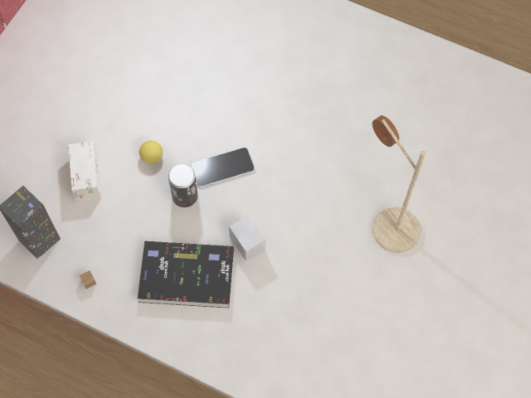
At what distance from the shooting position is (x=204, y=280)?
2229 mm

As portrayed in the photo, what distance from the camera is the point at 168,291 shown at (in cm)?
221.7

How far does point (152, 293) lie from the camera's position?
221.4cm

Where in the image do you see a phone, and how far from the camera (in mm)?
(223, 167), 2382 mm

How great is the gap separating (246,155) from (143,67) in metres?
0.391

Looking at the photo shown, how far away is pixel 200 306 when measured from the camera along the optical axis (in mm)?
2232

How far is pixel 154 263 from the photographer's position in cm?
224.7

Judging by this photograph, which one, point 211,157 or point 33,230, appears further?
point 211,157

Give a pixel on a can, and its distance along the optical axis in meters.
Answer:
(182, 185), 2.233 meters

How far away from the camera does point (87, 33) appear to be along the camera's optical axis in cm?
256.2

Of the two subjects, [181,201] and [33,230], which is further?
[181,201]

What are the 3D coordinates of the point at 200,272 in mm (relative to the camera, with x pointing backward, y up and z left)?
(-2238, -177, 157)

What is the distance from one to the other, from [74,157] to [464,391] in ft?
3.614

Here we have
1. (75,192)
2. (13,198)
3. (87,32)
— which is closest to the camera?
(13,198)

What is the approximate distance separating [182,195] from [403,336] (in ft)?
2.068

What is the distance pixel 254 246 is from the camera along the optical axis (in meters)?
2.225

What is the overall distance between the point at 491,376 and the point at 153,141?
1006 millimetres

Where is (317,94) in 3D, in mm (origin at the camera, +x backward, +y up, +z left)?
(-2485, 281, -139)

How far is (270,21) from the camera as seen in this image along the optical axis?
2.584m
